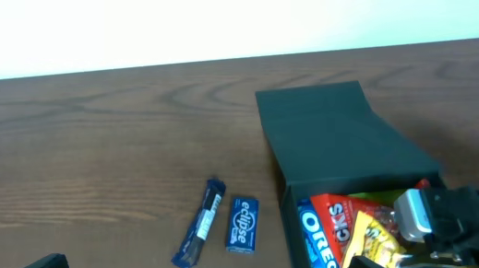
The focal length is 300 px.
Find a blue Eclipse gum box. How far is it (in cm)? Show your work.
Location: (245, 205)
Edges: (240, 251), (244, 198)
Size in the image = sqrt((244 - 240)**2 + (251 - 198)**2) = 53 px
Physical size ~ 7.9 cm
Depth = focal length * physical size / size in the image = 300 * 7.9 / 53 = 44.7 cm
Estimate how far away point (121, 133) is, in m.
0.56
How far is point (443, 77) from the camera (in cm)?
56.5
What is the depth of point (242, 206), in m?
0.45
